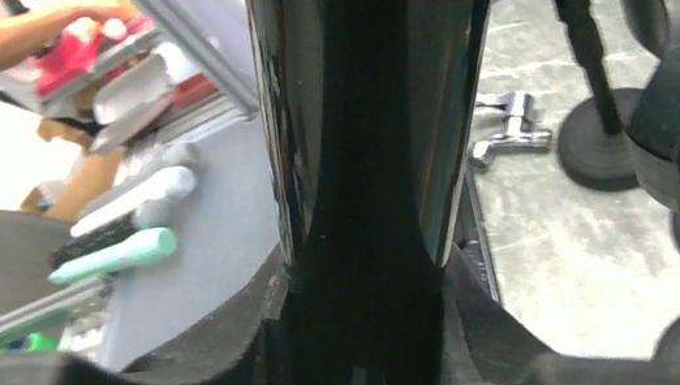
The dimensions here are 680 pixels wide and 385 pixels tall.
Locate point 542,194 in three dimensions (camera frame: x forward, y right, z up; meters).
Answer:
(0.507, 0.188, -0.002)

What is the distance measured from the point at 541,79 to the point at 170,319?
1.661 feet

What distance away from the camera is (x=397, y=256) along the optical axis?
3.88 inches

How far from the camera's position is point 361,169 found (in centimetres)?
8.7

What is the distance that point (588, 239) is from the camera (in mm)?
456

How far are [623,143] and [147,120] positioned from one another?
0.77 meters

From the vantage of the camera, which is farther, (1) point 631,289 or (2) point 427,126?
(1) point 631,289

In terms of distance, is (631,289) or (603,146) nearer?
(631,289)

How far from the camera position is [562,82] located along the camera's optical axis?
0.57 meters

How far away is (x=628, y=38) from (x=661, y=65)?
499mm

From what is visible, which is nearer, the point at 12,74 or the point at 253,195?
the point at 253,195

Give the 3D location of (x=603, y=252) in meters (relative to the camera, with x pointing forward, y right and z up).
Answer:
(0.442, 0.215, -0.050)

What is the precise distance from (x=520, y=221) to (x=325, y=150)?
1.477ft

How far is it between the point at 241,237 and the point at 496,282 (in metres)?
0.34

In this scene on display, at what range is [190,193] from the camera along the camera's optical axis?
32.44 inches

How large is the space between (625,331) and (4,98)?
144.7 centimetres

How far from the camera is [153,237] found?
72.5 centimetres

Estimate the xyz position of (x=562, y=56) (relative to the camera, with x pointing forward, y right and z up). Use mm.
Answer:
(590, 242, 148)

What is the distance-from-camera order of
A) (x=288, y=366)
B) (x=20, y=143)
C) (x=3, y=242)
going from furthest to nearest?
(x=20, y=143)
(x=3, y=242)
(x=288, y=366)

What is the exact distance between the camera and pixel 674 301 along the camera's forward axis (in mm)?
392

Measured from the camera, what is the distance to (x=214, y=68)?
2.665 ft

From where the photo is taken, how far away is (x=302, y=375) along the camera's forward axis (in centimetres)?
11.7

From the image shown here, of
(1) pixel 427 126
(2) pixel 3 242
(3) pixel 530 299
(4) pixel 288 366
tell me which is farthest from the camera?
(2) pixel 3 242
